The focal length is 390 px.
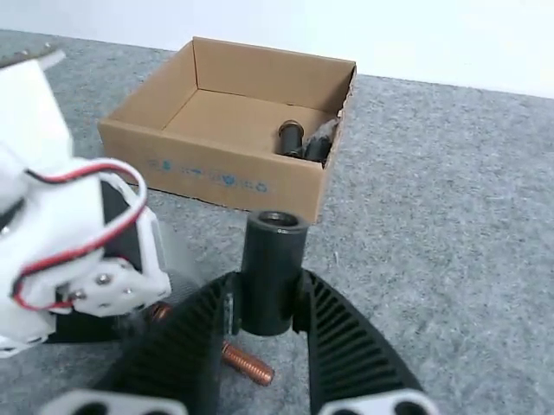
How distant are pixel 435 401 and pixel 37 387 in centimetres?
18.9

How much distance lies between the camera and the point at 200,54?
14.06 inches

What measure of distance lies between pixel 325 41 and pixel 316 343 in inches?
15.18

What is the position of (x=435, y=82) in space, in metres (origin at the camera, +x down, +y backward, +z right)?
(-0.135, -0.420, 0.159)

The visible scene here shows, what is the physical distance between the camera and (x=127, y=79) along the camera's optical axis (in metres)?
0.401

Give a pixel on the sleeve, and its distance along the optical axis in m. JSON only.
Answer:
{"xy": [269, 272], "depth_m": 0.123}

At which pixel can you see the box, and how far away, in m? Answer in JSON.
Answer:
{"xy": [215, 177], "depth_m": 0.256}

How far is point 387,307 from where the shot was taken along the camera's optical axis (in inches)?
8.70

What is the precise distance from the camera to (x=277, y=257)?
12.2 centimetres

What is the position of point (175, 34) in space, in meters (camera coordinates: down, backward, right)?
(-0.198, -0.446, -0.127)

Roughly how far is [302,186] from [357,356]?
0.160 meters

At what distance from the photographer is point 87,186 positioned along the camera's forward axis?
0.416 ft

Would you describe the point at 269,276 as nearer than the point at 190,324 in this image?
No

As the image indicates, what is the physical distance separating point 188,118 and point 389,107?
0.191 meters

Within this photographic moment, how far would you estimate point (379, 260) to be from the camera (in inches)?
9.64

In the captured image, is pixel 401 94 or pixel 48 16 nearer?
pixel 401 94

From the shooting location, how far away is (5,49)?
44.1cm

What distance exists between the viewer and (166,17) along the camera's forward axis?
435 mm

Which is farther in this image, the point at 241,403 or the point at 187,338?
the point at 241,403
